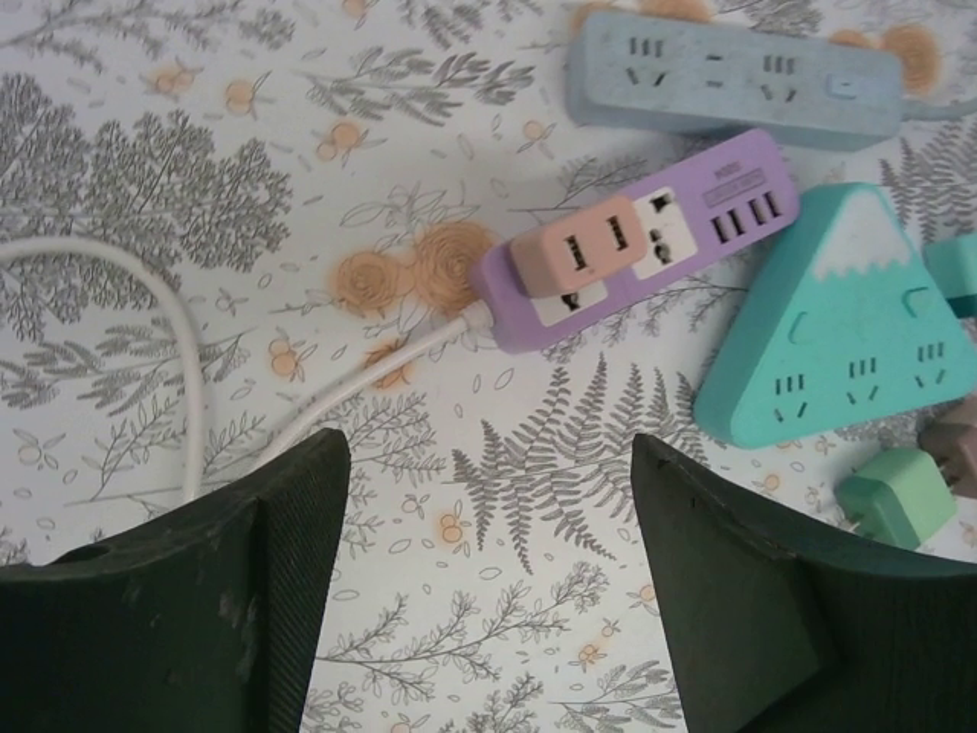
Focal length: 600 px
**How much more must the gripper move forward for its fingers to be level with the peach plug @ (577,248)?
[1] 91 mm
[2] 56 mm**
1

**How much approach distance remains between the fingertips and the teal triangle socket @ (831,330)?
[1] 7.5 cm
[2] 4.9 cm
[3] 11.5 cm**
3

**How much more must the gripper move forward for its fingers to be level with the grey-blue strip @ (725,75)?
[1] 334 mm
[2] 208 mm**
2

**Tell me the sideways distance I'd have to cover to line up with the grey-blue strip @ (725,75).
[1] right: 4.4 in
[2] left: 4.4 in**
1

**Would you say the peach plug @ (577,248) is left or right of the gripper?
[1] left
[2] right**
2

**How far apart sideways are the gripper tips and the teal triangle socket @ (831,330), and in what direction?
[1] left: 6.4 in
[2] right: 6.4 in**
2

